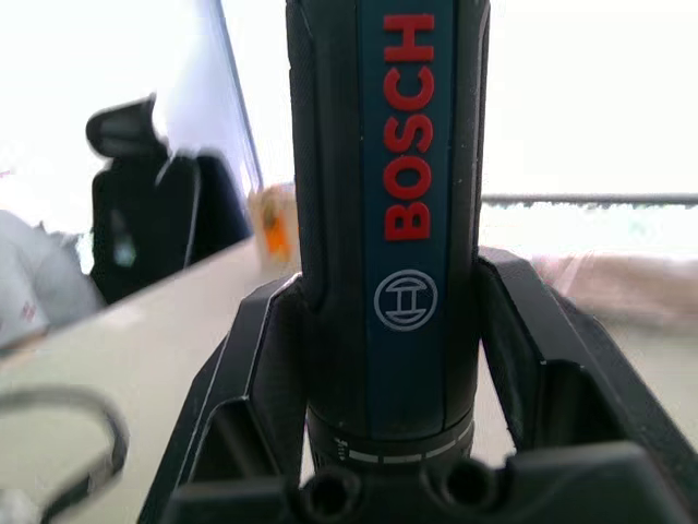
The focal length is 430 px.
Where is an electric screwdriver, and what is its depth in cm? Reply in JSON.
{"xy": [388, 73], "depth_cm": 6.3}
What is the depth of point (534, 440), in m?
0.063
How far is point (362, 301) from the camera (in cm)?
7.5
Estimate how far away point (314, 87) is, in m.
0.067
